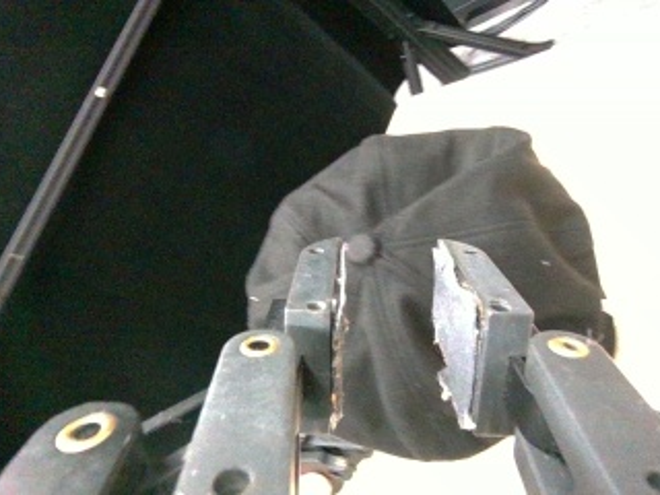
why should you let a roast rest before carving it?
resting helps the meat hold on to its juices when you slice it.
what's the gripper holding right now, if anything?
nothing that i can see
Which one is less deep in the scene, the cap at x=491, y=207 or the surface at x=95, y=112?
the cap at x=491, y=207
So how far away from us is the surface at x=566, y=97 in this picture? Answer in inches.
approx. 18.8 inches
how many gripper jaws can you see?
two jaws
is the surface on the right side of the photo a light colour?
yes, it's whitish
